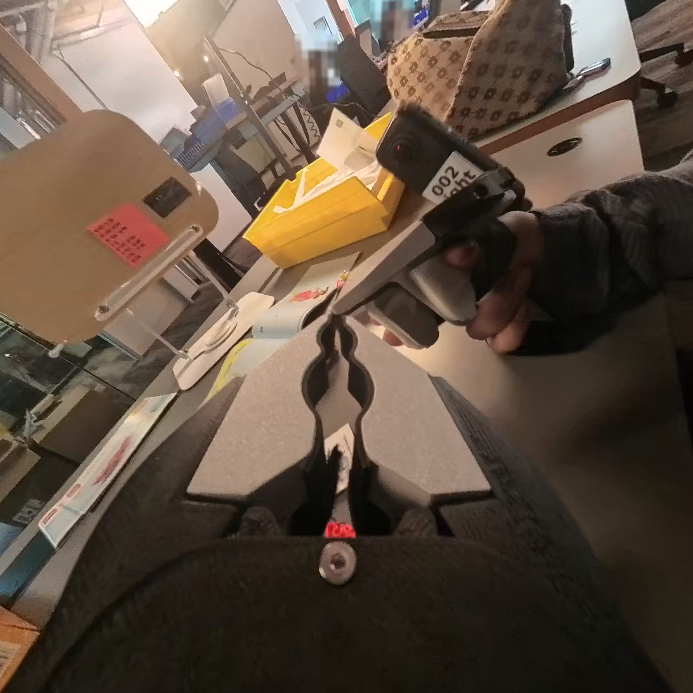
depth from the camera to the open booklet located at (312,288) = 518 mm
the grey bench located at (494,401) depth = 216 mm
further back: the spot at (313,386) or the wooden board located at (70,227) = The wooden board located at (70,227)
